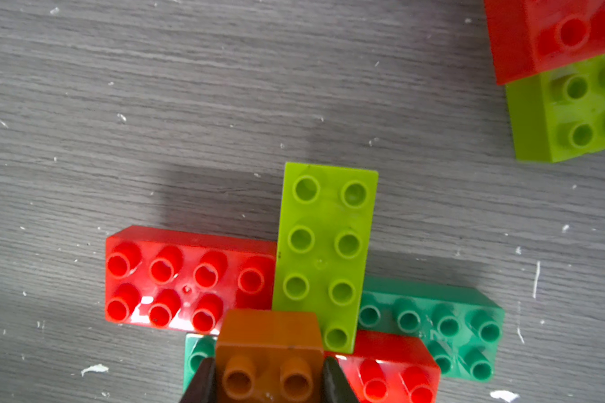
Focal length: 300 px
<question>In which lateral direction, left or right, does the lime brick @ (328, 196) sit relative to the gripper?</question>
<answer>Right.</answer>
<question>What's the approach distance from the fingertips to the lime brick @ (328, 196) in meters?</question>
<answer>The lime brick @ (328, 196) is 0.03 meters ahead.</answer>
<question>How far up or down in the gripper frame must the TCP shift to be aligned with the lime brick @ (328, 196) in meters?</question>
<answer>0.04 meters up.</answer>
<question>Need depth of the small orange-brown square brick @ (267, 344) from the camera. In meters, please.</question>
<answer>Roughly 0.08 meters.</answer>
